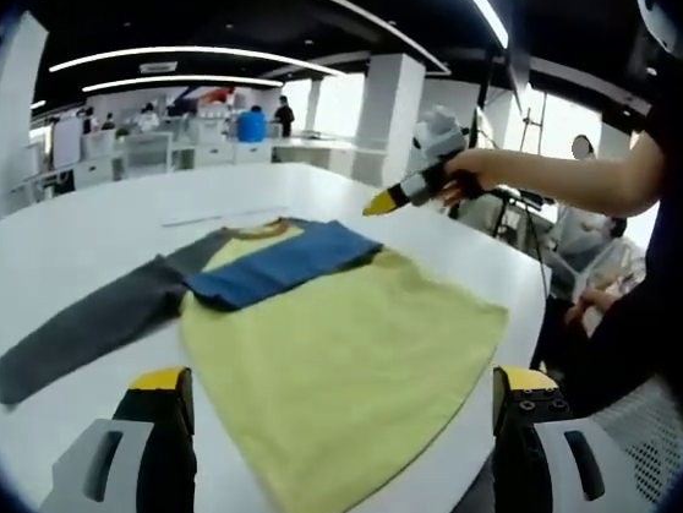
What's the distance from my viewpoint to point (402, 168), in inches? 181.7 in
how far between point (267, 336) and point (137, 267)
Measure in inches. 9.2 in
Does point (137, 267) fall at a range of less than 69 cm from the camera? yes
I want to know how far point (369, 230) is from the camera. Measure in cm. 54.0 cm
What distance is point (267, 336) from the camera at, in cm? 23.6 cm
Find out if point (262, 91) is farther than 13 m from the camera no
